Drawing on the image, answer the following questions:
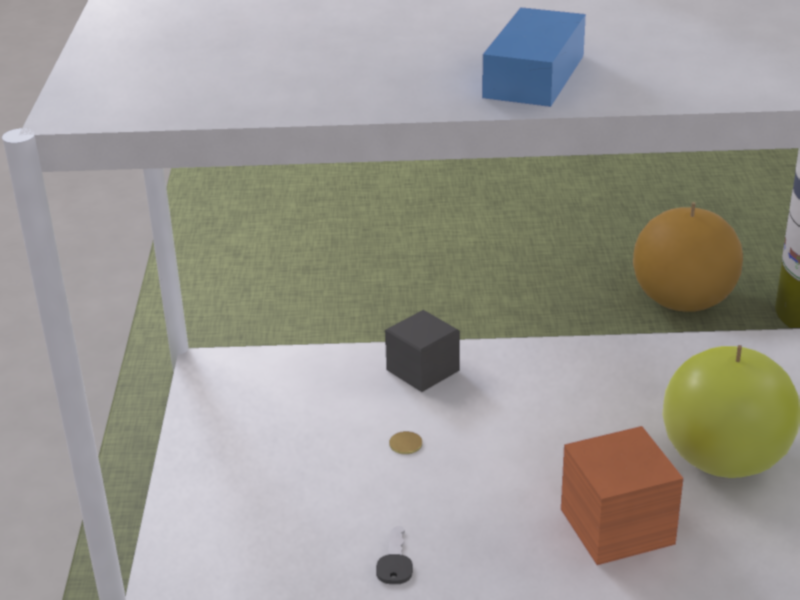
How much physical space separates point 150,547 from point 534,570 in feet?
0.686

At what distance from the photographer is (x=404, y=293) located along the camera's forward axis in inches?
37.66

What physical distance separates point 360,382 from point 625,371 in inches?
6.70

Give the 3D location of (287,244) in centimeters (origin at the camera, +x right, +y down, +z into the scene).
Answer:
(-8.8, -4.3, 102.1)

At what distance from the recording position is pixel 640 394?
820 millimetres

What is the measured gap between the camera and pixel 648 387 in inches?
32.53

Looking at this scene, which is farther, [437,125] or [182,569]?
[182,569]

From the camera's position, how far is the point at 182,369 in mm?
856

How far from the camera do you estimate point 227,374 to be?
33.46 inches

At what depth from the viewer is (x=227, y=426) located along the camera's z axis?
0.804 m

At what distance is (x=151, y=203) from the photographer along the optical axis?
81.0 cm

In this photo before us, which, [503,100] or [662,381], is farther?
[662,381]

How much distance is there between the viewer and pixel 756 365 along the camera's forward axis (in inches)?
28.57

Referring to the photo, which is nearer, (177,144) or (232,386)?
(177,144)

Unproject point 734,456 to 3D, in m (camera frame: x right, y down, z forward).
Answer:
(0.183, 0.086, 0.716)

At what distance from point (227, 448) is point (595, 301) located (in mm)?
302

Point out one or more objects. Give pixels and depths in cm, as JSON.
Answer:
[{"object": "coin", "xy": [405, 442], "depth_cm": 78.3}, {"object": "cube", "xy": [422, 350], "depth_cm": 81.0}]

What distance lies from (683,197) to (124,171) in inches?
71.93
